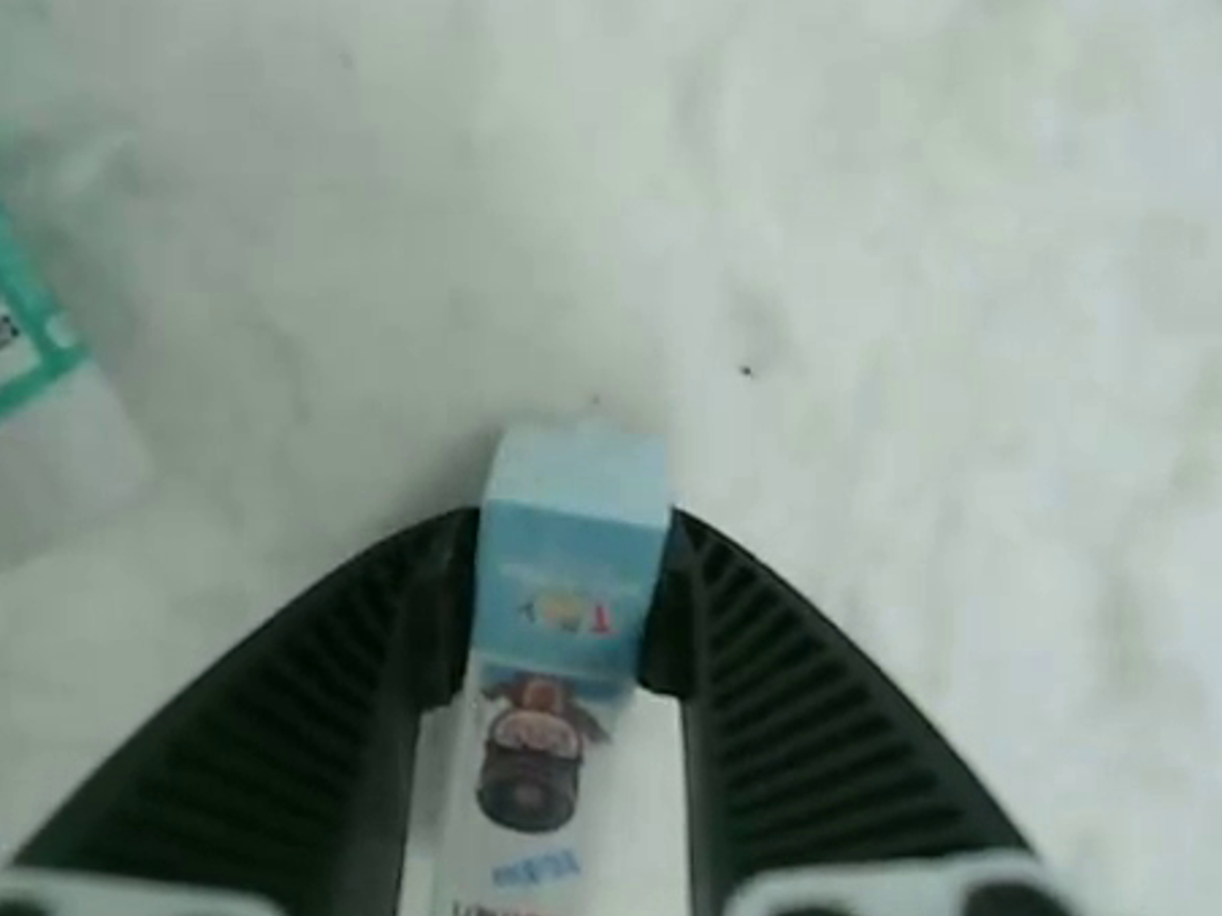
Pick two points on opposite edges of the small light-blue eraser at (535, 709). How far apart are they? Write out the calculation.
Physical size ≈ 1.6 cm
Edge pixels: (466, 701), (619, 720)
Apparent size = √((619 - 466)² + (720 - 701)²) = 154 px
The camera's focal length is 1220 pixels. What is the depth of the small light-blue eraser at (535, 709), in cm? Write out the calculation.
Distance = focal length × physical size / apparent size = 1220 × 1.6 / 154 = 12.7 cm
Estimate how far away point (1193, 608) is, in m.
0.133
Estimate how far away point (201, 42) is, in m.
0.117
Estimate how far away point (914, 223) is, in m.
0.119
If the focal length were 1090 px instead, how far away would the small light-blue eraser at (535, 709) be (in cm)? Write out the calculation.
Distance = focal length × physical size / apparent size = 1090 × 1.6 / 154 = 11.3 cm
